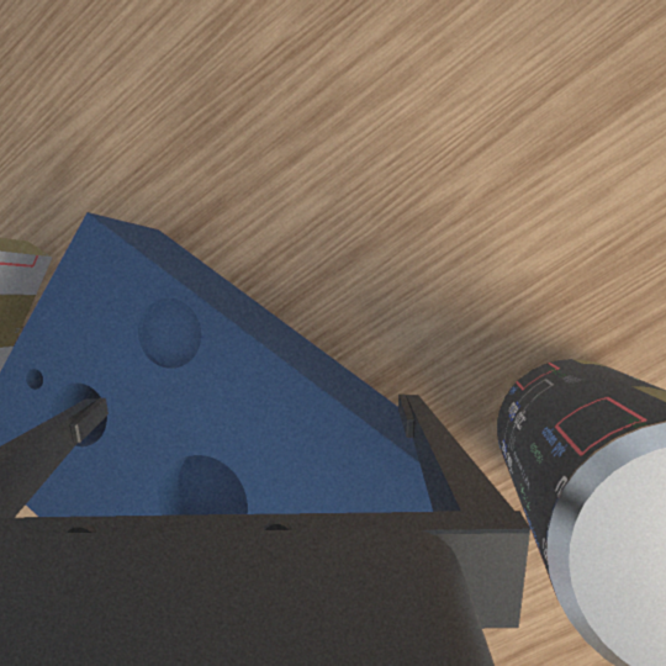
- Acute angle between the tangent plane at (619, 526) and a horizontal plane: 0 degrees
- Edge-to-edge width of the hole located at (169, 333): 1.2 inches
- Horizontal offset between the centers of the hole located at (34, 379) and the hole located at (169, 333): 2.9 inches
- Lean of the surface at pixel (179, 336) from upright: 90 degrees
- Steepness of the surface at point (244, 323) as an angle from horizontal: 89 degrees
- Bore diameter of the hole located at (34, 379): 0.4 inches
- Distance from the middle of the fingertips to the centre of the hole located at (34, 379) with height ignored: 4.8 inches
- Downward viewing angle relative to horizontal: 77 degrees
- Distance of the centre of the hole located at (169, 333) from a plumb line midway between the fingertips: 2.2 inches
